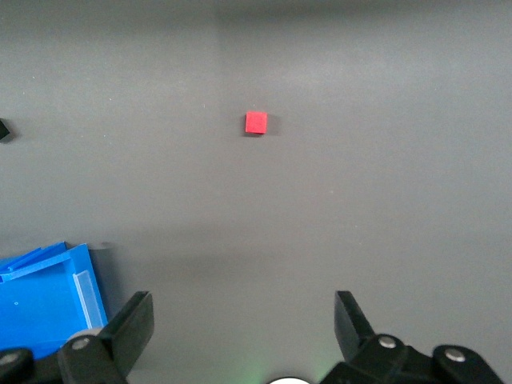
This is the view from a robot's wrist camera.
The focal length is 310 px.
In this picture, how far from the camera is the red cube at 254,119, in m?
0.546 m

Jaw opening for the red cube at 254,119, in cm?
3.7 cm

